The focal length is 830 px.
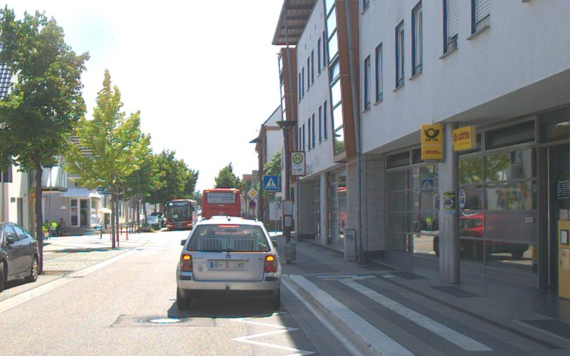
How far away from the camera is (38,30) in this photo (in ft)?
76.1

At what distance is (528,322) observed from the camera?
10.7 meters

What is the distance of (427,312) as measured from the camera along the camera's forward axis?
38.7ft

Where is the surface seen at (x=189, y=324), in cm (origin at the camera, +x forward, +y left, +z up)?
(1171, 136, -198)

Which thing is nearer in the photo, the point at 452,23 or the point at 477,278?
the point at 452,23

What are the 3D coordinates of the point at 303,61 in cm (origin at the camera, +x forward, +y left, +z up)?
(4229, -91, 559)

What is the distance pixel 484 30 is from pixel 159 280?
985 centimetres

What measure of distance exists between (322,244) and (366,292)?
21701mm

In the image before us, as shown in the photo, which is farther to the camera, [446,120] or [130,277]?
[130,277]

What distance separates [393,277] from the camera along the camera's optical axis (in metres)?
17.8

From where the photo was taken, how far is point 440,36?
54.3 feet

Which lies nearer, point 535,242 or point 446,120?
point 535,242

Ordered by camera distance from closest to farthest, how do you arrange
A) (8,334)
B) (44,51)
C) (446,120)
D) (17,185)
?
(8,334) < (446,120) < (44,51) < (17,185)

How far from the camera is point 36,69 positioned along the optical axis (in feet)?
77.9

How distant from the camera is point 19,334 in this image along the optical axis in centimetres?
1089

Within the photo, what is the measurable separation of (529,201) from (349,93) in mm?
10464

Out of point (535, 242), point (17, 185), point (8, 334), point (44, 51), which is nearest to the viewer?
point (8, 334)

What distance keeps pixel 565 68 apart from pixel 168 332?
6036 millimetres

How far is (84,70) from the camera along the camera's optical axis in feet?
77.9

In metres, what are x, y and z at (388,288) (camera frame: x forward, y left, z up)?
(15.51, -1.93, -1.96)

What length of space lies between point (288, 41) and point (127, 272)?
114ft

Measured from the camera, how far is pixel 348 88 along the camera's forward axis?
2547 cm

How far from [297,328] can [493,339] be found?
121 inches
